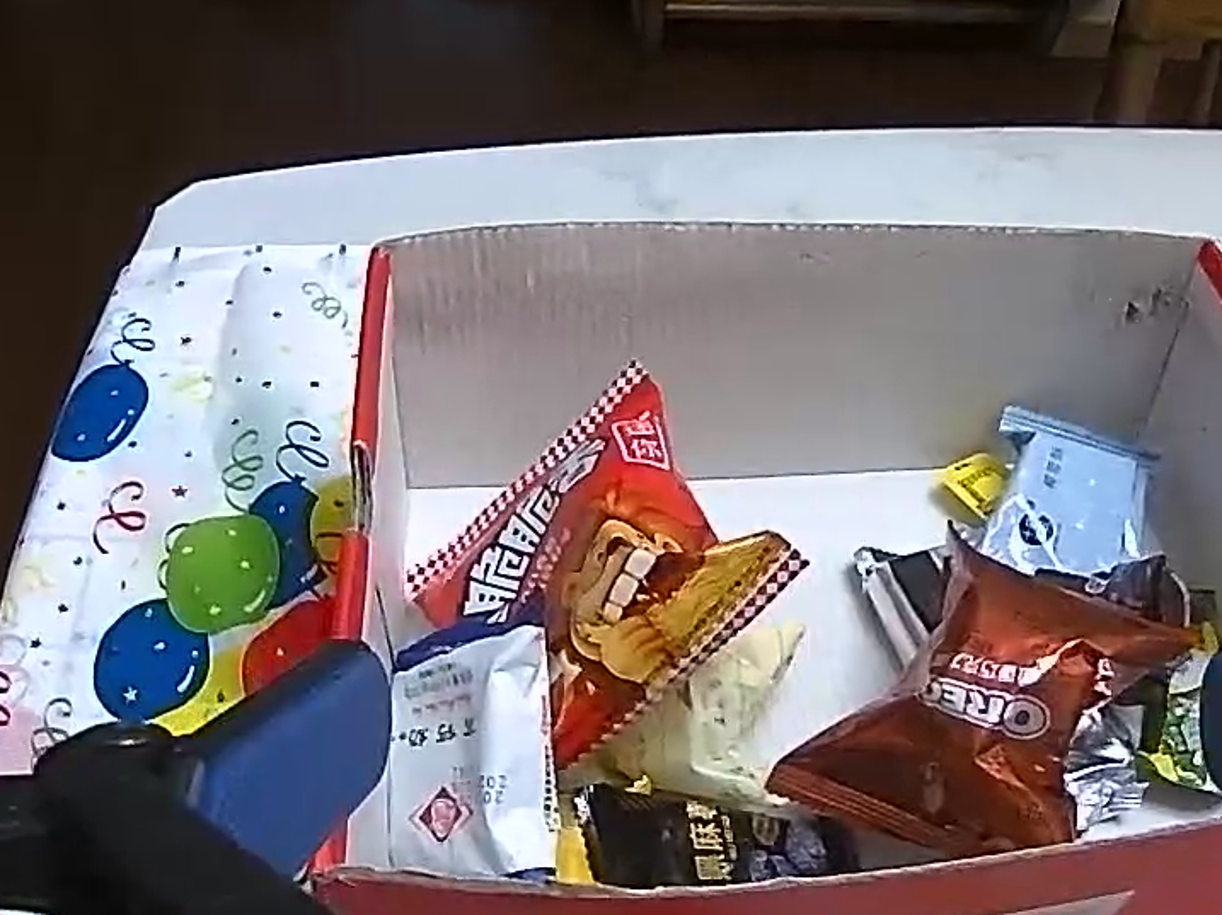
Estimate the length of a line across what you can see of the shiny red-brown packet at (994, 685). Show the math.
Actual size ≈ 8.0 cm
Opposite edges: (902, 838), (1055, 586)
Size in pixels = √((1055 - 902)² + (838 - 586)²) = 295 px
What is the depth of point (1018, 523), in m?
0.418
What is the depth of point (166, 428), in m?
0.441
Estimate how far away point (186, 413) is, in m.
0.449
